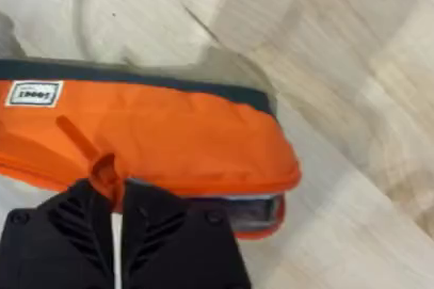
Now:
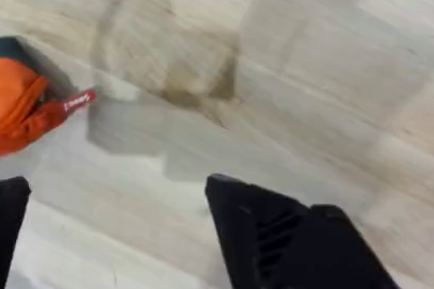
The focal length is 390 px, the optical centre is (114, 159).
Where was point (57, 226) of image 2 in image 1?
hidden
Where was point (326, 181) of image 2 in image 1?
out of view
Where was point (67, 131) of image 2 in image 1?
hidden
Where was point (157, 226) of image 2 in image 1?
[302, 287]
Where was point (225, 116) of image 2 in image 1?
out of view
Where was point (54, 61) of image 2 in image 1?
[295, 129]
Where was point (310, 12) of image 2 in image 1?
out of view
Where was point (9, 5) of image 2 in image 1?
[279, 63]
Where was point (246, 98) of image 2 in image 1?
out of view
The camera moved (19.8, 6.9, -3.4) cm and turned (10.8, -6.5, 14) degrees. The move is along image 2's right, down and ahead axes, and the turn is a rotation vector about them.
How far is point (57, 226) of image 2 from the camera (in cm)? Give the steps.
Same point in image 1: hidden, so can't triangulate
Depth by eye ≈ 35.9 cm
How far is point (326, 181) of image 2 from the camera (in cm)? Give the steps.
Same point in image 1: out of view, so can't triangulate
Depth by eye ≈ 28.7 cm
